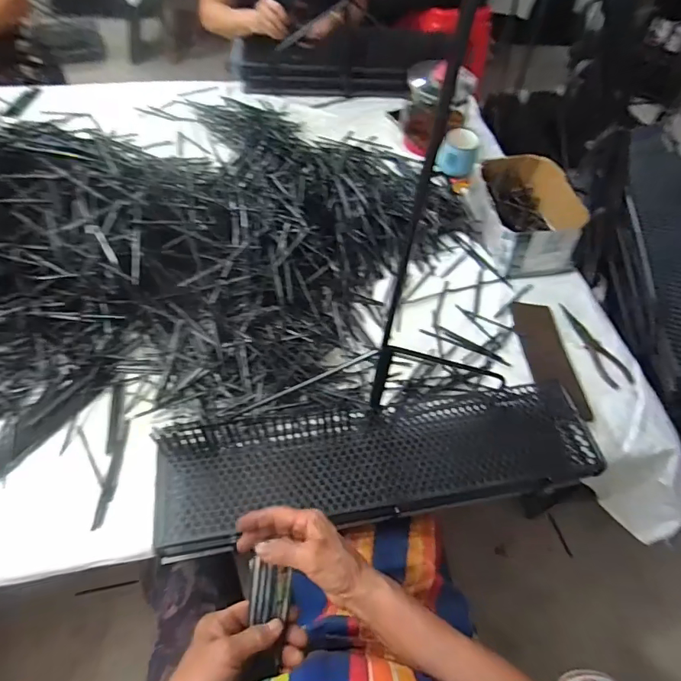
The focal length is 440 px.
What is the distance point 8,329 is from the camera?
750 millimetres

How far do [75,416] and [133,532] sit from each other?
221mm

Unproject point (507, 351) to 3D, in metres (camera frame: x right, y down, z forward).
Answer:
(0.313, 0.021, 0.833)

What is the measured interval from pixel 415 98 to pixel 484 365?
28.75 inches

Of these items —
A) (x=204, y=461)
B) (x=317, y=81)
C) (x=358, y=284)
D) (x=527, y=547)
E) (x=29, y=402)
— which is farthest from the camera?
(x=317, y=81)

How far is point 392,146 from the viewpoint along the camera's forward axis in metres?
1.216

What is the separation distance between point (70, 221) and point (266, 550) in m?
0.620

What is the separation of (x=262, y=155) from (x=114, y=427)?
755 mm

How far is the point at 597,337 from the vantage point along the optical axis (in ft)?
2.883

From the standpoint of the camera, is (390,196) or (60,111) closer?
(390,196)

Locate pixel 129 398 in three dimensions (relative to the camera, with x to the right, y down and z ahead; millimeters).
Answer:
(-354, 98, 745)

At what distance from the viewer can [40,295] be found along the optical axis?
0.766 meters

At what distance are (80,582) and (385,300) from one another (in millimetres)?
927

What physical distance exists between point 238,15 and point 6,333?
1094 mm

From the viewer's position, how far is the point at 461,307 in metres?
0.907

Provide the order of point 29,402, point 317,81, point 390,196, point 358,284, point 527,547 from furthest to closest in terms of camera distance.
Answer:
point 317,81 → point 527,547 → point 390,196 → point 358,284 → point 29,402

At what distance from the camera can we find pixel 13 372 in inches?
29.35

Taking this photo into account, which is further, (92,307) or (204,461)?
(92,307)

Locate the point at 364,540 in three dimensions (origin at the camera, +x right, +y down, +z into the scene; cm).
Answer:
(3.4, 27.9, 61.9)

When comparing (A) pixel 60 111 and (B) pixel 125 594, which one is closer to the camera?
(B) pixel 125 594

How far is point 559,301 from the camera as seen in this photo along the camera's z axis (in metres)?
0.916

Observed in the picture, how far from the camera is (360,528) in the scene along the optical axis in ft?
2.095

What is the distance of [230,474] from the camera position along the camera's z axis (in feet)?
1.958
